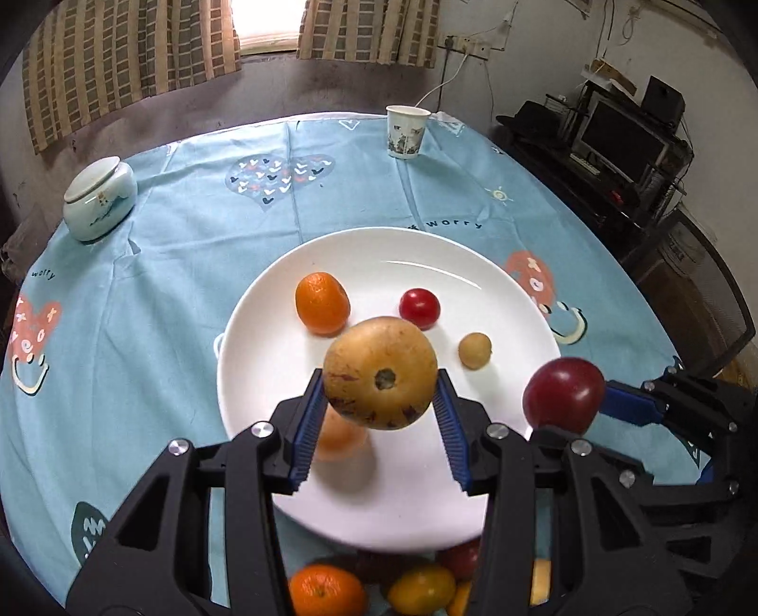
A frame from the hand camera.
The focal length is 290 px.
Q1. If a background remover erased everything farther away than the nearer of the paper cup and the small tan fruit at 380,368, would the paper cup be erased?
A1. yes

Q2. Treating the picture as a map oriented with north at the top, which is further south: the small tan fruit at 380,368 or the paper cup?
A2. the small tan fruit

